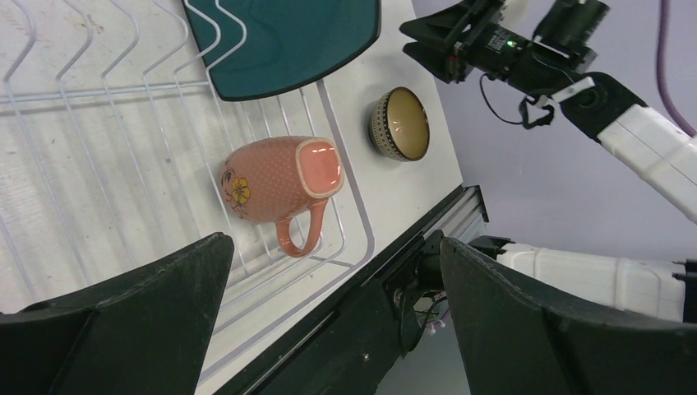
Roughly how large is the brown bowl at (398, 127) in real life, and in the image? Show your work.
True span ≈ 11.0 cm
Edge pixels: (399, 87), (399, 160)
Span in pixels = 160 - 87 = 73 px
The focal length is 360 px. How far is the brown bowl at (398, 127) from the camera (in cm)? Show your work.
Distance = focal length * true span / span in pixels = 360 * 11.0 / 73 = 54.2 cm
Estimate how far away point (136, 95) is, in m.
0.319
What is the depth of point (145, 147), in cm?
32.1
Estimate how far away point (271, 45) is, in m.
0.314
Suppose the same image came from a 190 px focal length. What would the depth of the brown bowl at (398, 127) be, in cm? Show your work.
Distance = focal length * true span / span in pixels = 190 * 11.0 / 73 = 28.6 cm
